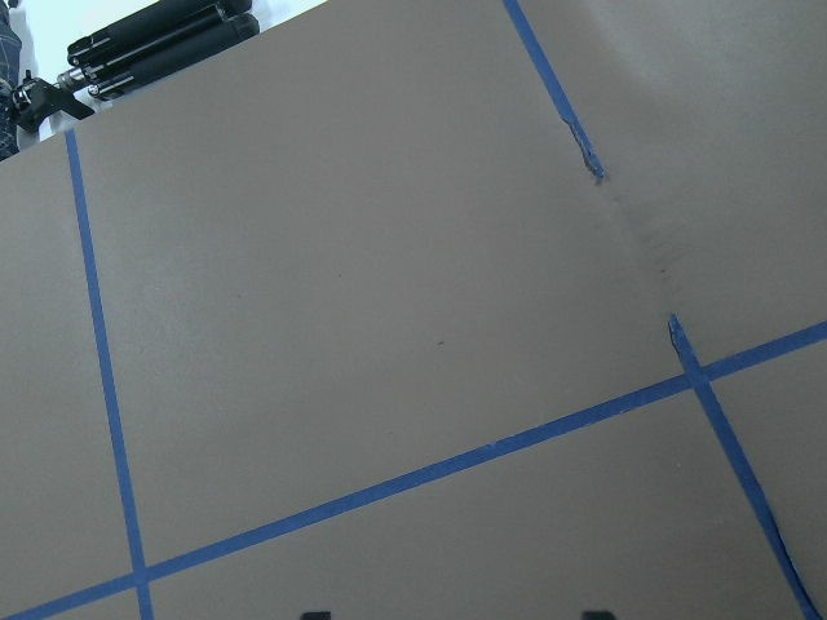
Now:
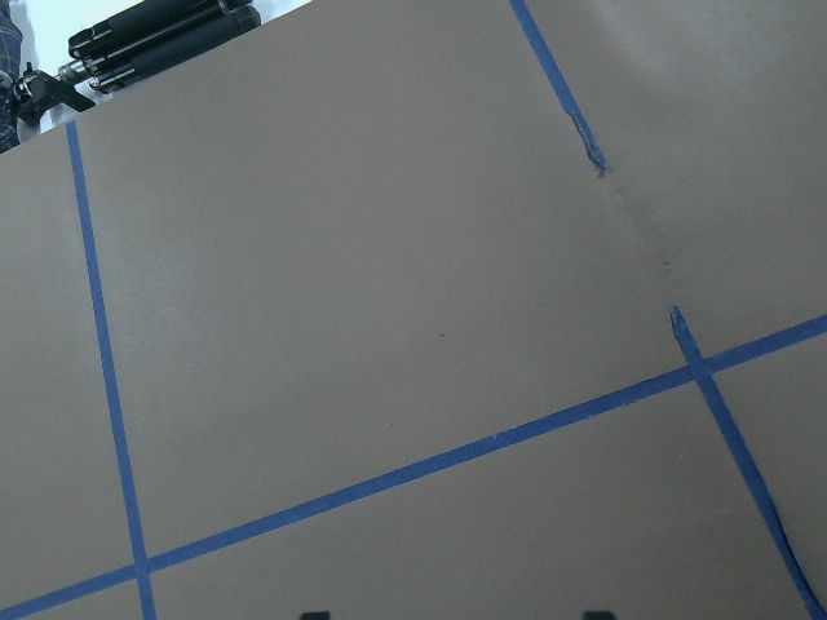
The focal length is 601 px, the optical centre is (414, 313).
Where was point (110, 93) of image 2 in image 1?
[109, 101]
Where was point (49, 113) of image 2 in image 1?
[48, 120]
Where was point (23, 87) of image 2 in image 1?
[23, 94]
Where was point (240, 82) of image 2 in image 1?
[239, 90]
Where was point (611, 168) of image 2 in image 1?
[609, 176]
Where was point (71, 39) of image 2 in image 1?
[70, 47]
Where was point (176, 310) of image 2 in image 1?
[174, 318]
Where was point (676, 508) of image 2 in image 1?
[674, 516]
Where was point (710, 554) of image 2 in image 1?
[708, 563]
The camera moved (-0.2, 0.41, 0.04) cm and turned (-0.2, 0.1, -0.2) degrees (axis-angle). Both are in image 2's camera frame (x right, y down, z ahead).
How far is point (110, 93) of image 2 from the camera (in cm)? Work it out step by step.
Same point in image 1: (109, 101)
Lens distortion: small
Corrected for the turn = (109, 101) rotated by (0.2, -0.1, 0.2) degrees = (108, 97)
Shift in y = 97 - 93 = 4 px, too small to triangulate
Estimated depth ~ 65.5 cm
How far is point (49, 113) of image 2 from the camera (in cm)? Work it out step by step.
Same point in image 1: (48, 120)
Lens distortion: small
Corrected for the turn = (48, 120) rotated by (0.2, -0.1, 0.2) degrees = (47, 116)
Shift in y = 116 - 113 = 3 px, too small to triangulate
Estimated depth ~ 64.9 cm
